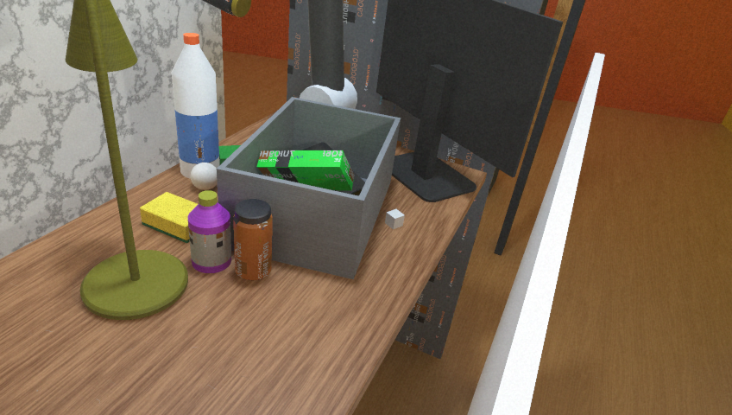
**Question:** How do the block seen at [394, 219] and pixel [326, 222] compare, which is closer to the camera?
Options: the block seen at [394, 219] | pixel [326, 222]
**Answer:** pixel [326, 222]

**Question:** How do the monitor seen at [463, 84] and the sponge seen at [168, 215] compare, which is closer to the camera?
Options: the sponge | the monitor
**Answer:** the sponge

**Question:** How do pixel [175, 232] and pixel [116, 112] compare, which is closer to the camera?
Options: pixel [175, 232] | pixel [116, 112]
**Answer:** pixel [175, 232]

